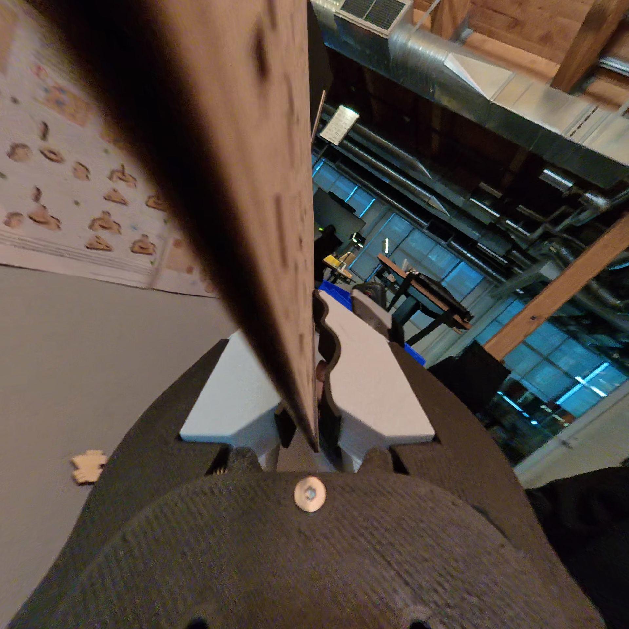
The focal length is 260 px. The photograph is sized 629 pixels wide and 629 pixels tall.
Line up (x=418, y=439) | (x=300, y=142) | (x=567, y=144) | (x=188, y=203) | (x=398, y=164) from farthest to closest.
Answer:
(x=398, y=164), (x=567, y=144), (x=300, y=142), (x=418, y=439), (x=188, y=203)

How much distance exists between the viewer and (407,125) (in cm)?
418.4

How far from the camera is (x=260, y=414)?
0.225 ft

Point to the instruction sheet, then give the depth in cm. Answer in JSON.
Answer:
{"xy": [68, 190], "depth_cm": 21.4}

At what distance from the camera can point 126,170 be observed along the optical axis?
24.1 centimetres

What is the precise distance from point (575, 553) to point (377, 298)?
1.083 feet

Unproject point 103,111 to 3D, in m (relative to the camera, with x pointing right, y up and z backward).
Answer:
(-0.183, 0.176, -0.228)

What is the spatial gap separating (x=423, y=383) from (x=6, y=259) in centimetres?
29.3

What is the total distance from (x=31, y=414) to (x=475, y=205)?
5.216 meters

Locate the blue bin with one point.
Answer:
(335,293)

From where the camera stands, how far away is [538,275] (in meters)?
3.693

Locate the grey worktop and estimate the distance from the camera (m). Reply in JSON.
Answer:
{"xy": [85, 357], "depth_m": 0.182}

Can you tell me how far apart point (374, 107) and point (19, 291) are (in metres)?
5.448

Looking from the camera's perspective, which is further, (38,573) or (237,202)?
(38,573)

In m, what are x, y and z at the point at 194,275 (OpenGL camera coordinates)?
(-0.156, 0.051, -0.343)

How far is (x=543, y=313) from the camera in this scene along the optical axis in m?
2.452

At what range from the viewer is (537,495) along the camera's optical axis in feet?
1.143

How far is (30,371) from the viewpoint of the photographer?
153 mm

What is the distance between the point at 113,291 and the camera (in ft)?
0.836

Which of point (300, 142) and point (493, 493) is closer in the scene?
point (493, 493)
